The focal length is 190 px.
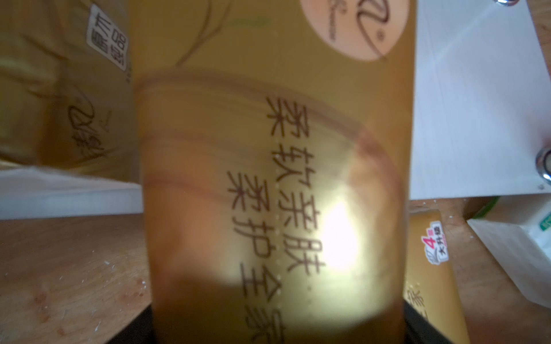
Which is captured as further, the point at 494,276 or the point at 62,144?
the point at 494,276

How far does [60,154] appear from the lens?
0.081m

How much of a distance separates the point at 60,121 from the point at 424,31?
254mm

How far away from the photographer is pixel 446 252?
0.139 meters

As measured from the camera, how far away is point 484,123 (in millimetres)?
154

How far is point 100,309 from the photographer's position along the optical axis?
0.185 metres

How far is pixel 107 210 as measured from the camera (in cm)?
13.7

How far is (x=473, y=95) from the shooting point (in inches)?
6.22

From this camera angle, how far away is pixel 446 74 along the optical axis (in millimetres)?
161

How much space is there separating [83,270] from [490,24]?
440 millimetres

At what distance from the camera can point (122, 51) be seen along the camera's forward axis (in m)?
0.116

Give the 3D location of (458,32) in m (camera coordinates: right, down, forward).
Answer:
(0.159, -0.111, 0.169)

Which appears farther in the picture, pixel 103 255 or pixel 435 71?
pixel 103 255

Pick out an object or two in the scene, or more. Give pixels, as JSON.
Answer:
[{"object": "gold pack", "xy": [269, 178]}]

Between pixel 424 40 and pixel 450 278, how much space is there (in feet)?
0.587

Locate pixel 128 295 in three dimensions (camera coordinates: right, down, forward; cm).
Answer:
(-14.5, 11.8, 18.7)

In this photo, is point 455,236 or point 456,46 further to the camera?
point 455,236

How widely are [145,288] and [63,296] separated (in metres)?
0.077
